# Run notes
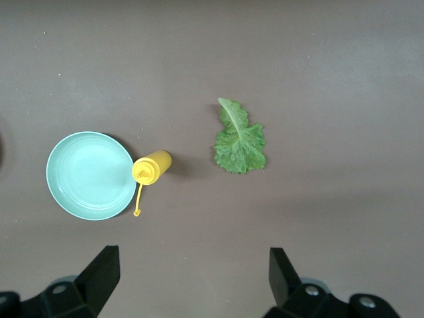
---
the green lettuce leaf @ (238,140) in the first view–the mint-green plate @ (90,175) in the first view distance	13 inches
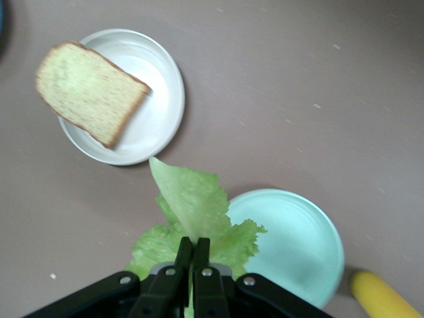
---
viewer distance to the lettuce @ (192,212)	7 inches
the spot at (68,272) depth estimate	17 inches
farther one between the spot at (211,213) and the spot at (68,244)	the spot at (68,244)
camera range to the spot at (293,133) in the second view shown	15 inches
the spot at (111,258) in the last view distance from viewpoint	17 inches
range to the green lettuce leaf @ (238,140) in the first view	21 inches
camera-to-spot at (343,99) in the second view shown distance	15 inches
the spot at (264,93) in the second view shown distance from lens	15 inches
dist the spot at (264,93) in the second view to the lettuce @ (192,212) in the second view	11 inches
